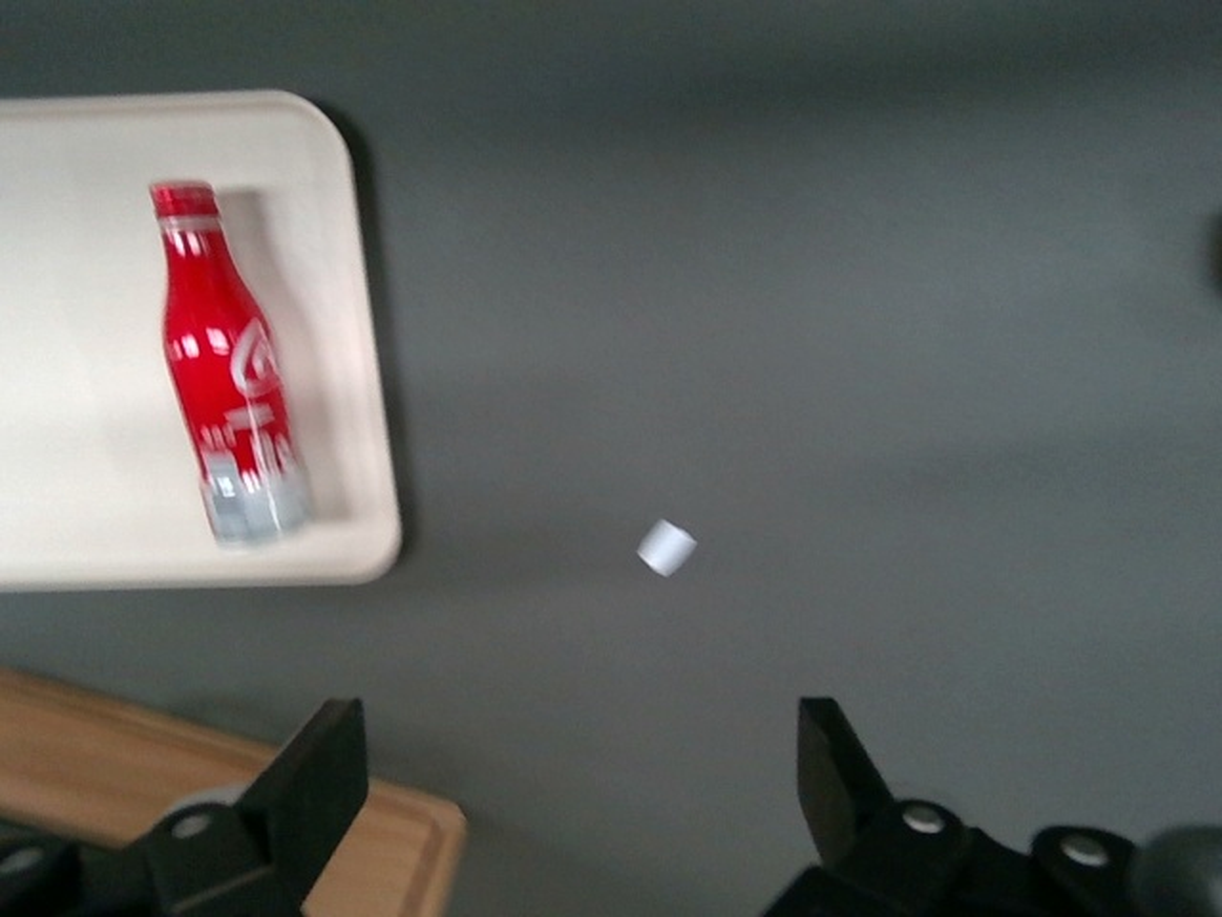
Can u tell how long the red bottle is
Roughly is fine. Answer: It comes to about 18 centimetres.
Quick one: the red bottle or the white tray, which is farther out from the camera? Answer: The white tray is further away.
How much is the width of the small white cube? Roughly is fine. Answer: The small white cube: about 3 centimetres.
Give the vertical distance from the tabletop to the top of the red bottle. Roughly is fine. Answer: Its top is 6 centimetres up.
